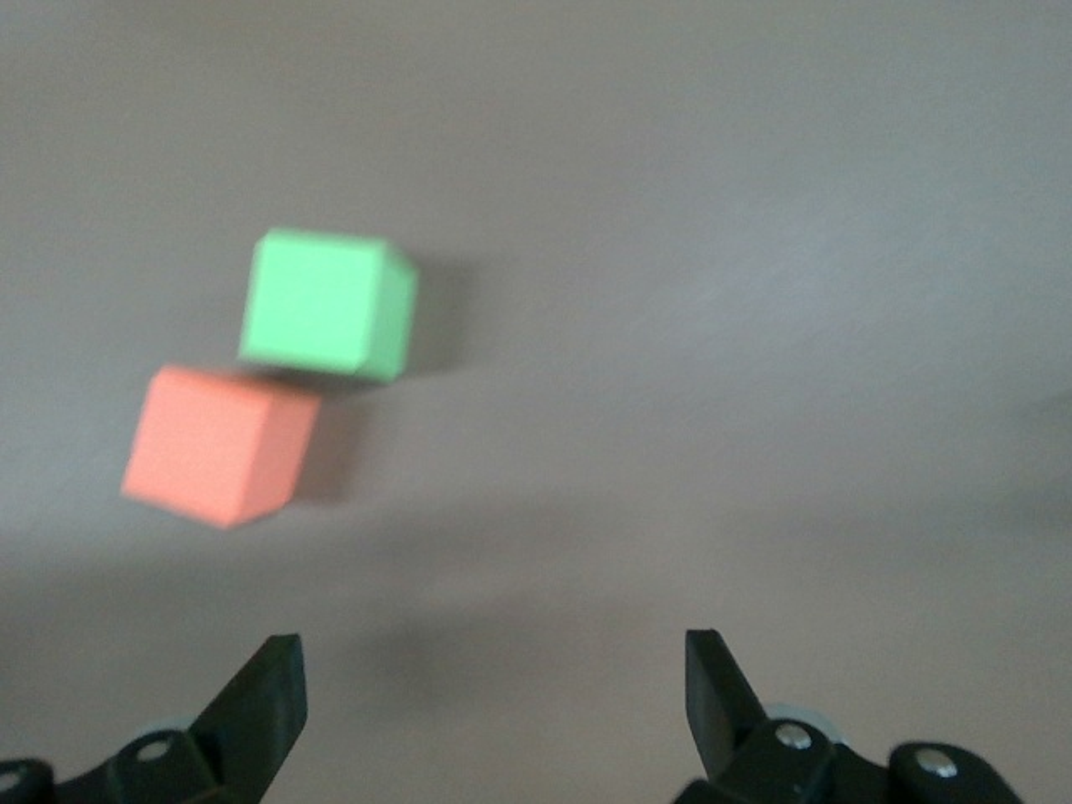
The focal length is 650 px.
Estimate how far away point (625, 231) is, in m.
0.354
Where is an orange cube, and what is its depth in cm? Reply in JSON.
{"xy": [218, 453], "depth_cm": 30.8}
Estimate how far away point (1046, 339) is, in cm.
33.4
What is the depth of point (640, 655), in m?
0.352
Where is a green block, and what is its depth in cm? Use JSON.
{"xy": [329, 305], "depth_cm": 30.6}
